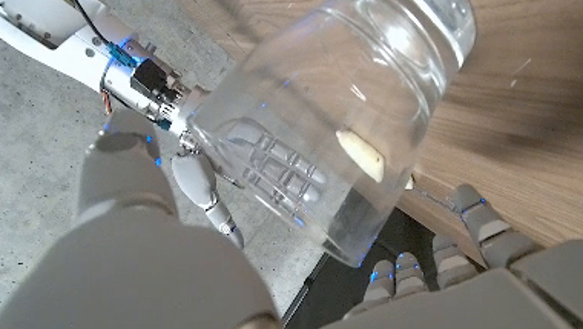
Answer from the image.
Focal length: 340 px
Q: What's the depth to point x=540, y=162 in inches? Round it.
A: Approximately 7 inches
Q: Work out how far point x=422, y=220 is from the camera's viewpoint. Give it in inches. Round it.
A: Approximately 28 inches
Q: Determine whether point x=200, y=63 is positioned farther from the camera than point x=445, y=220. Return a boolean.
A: True
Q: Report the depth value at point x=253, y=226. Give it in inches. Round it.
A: Approximately 40 inches
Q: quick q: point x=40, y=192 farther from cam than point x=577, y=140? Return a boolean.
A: True
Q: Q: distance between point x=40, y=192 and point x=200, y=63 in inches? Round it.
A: Approximately 17 inches
